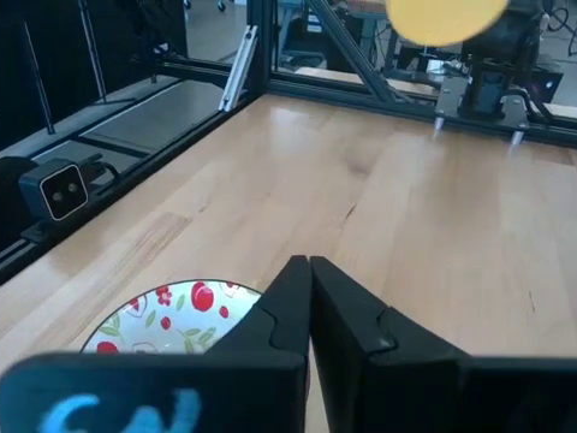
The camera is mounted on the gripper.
camera depth of the surface at (46, 296) (cm): 30.8
camera depth of the table @ (283, 193) (cm): 46.0
camera depth of the surface at (255, 25) (cm): 66.1
camera depth of the surface at (485, 96) (cm): 58.6
camera depth of the surface at (519, 107) (cm): 60.6
camera depth of the surface at (428, 104) (cm): 64.7
point-to-point distance the table @ (283, 193)–the surface at (179, 309) (cm): 23.1
farthest of the surface at (179, 309) and the surface at (113, 37): surface at (113, 37)
